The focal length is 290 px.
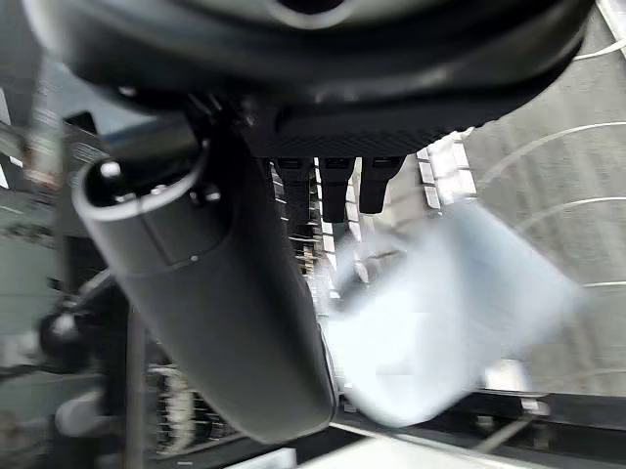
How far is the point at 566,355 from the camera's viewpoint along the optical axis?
477mm

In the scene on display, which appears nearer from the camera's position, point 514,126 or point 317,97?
point 317,97

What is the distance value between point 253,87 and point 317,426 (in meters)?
0.096

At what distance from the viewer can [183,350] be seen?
6.1 cm

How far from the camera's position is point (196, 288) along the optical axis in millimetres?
55

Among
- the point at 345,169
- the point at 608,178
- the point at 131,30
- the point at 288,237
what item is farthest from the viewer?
the point at 608,178

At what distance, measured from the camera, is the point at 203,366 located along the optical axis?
64 mm

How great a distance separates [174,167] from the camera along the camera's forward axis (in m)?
0.051

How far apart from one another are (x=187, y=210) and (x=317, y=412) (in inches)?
2.85

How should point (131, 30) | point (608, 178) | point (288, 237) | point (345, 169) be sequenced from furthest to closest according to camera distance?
point (608, 178) > point (345, 169) > point (288, 237) > point (131, 30)

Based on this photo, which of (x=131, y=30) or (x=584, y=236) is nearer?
(x=131, y=30)

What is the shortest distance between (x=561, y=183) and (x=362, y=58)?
0.607 metres

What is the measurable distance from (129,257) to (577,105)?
0.677 meters

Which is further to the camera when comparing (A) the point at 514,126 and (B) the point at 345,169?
(A) the point at 514,126

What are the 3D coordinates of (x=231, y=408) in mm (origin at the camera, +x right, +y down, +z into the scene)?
(-22, 44, 75)

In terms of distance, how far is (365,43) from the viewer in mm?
44

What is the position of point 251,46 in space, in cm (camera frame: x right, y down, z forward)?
(-1.0, -2.9, 4.4)

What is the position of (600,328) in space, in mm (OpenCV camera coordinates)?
(438, 142, 446)

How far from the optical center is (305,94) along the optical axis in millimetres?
51

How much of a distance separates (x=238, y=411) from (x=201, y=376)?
0.059ft

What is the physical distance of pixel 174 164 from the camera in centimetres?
5.1

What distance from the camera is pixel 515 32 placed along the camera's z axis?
4.2 cm

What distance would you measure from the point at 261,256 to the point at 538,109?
0.667 meters
